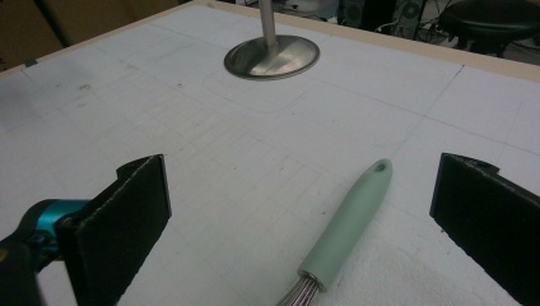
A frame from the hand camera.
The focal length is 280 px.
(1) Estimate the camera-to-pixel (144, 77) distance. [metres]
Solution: 0.419 meters.
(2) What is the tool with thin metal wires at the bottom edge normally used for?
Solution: Beating or mixing food
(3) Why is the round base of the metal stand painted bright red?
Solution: The round base isn't red; it's a shiny silver colour.
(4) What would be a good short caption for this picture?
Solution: Robot gripper above a whisk on a white table
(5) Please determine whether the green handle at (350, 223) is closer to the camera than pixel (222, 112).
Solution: Yes.
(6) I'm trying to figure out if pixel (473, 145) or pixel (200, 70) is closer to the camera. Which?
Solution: Pixel (473, 145).
